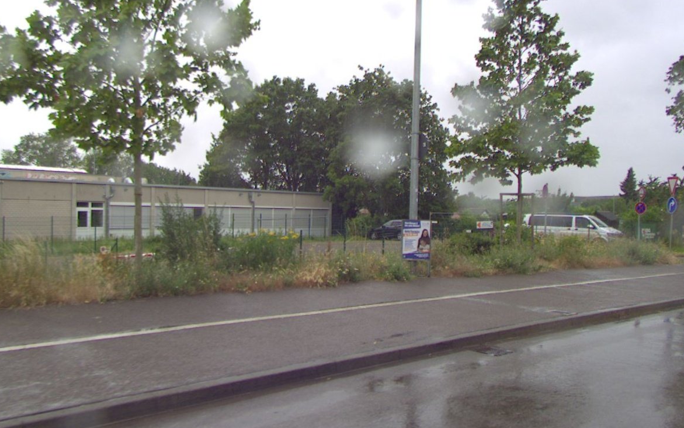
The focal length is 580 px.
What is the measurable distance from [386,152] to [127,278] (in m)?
44.4

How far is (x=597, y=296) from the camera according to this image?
11640 millimetres

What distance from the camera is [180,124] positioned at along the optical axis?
10.3 metres

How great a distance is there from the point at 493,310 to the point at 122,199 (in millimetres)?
35788

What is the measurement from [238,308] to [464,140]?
11.2 m

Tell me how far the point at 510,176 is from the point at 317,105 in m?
45.5

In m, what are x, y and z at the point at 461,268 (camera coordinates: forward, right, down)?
(14.03, 2.79, 1.24)

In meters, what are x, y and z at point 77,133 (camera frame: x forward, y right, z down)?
(8.68, -4.11, -1.22)

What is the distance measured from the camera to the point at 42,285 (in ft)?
25.3

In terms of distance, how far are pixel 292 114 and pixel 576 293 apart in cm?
5504

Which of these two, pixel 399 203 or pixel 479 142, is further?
pixel 399 203

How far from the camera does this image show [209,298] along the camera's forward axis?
28.7ft

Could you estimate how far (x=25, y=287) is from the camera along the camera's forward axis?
24.9ft

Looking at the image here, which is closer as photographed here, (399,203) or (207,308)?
(207,308)

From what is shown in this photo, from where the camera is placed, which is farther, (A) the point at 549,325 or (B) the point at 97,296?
(A) the point at 549,325

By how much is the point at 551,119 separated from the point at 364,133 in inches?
1482

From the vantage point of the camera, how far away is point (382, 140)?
52204 millimetres

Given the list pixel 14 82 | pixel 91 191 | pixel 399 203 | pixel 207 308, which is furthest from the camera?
pixel 399 203

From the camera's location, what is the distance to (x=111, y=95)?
873cm

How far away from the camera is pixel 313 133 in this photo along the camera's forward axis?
206 ft

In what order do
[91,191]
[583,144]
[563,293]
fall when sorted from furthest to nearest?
[91,191], [583,144], [563,293]

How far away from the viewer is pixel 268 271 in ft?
35.0

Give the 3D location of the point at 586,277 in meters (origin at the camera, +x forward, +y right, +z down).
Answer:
(14.79, 5.89, 1.49)
